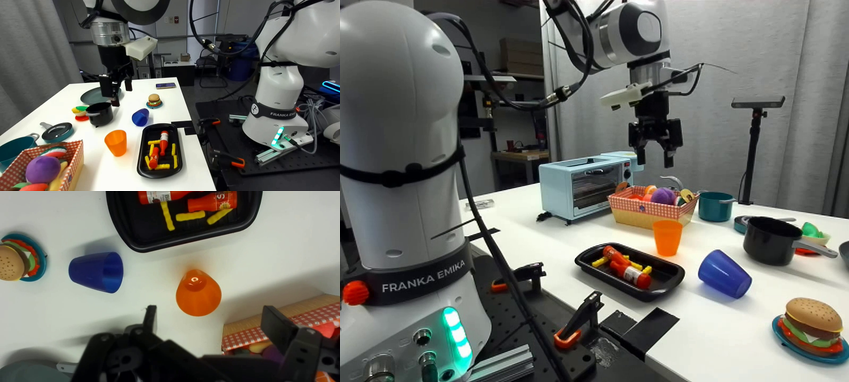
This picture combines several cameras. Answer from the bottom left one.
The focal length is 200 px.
How wide is the orange cup at pixel column 198, row 299 from the gripper's point of view, in metres? Number only. Answer: 0.080
If you measured straight from the toy burger at pixel column 10, row 262 to the blue cup at pixel column 89, row 271 with a ruler, what would you get, in metres? Number only. Answer: 0.136
